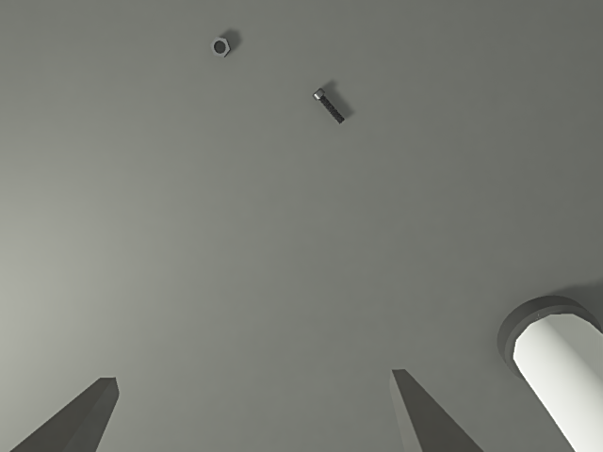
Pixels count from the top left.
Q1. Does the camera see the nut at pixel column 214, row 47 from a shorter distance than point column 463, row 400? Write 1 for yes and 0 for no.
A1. 1

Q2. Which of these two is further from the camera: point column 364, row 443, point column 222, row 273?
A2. Point column 364, row 443

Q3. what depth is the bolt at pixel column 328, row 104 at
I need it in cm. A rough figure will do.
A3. 32 cm

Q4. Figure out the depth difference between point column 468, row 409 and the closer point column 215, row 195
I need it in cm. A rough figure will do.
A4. 8 cm

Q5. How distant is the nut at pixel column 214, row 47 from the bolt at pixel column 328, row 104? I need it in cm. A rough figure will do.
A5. 10 cm

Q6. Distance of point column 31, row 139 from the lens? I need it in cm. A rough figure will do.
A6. 34 cm

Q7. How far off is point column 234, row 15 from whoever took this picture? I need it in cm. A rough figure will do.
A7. 31 cm

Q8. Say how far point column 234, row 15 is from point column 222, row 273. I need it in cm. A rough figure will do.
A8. 22 cm

